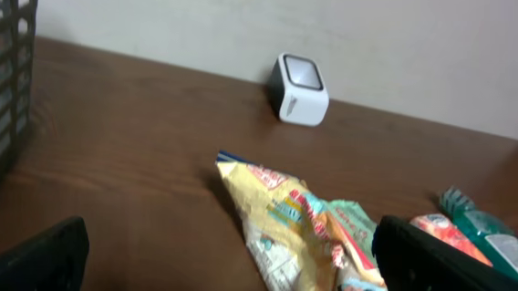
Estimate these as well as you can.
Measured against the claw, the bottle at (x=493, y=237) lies right.
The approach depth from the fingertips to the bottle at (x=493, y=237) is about 19.4 cm.
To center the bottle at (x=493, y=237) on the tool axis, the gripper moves 32.5 cm right and 20.7 cm down.
